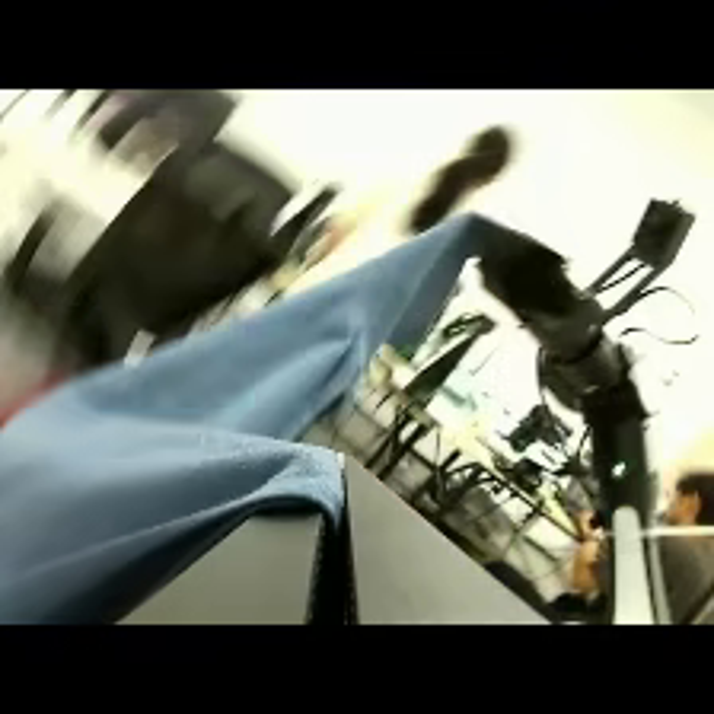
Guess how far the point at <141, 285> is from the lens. 1.9 m
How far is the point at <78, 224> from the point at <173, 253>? 0.3 m
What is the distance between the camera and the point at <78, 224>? 2.0 m
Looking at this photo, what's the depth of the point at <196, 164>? 1.9 m
